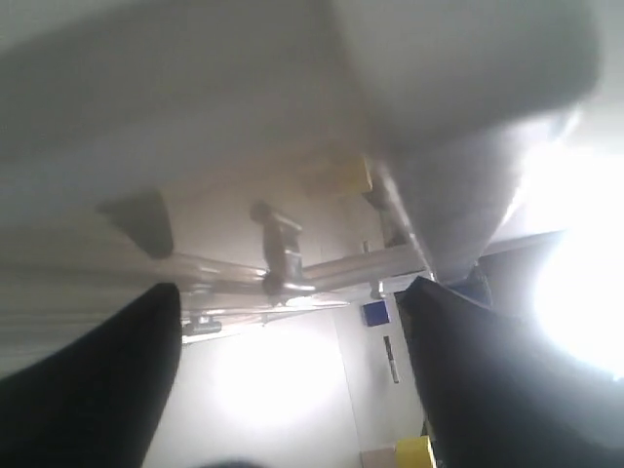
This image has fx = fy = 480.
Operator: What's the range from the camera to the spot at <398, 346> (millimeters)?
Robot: 1767 mm
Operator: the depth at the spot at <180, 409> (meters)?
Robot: 0.393 m
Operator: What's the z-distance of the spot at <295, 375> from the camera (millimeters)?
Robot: 665 mm
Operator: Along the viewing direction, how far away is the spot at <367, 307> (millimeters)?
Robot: 1359 mm
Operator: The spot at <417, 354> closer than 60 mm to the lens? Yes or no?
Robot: no
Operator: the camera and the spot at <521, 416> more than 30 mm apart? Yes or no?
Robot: yes
